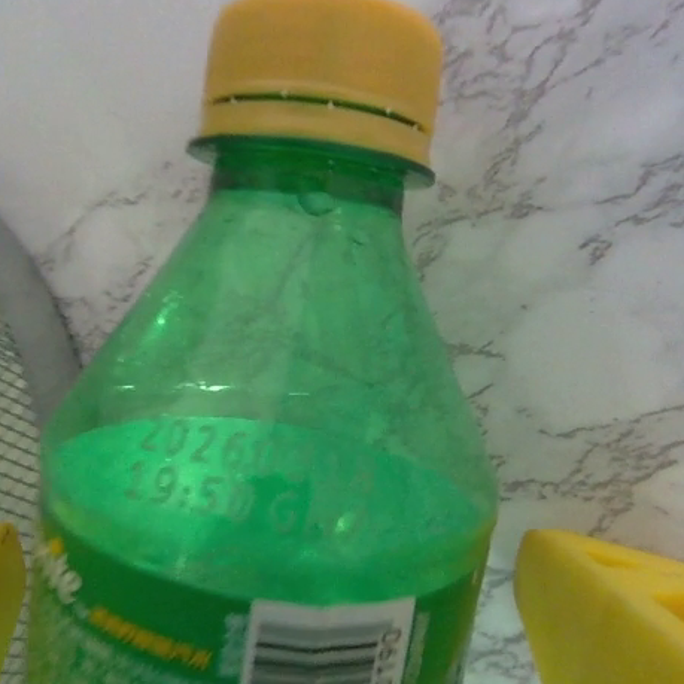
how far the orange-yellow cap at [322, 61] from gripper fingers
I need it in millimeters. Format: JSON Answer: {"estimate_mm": 72}
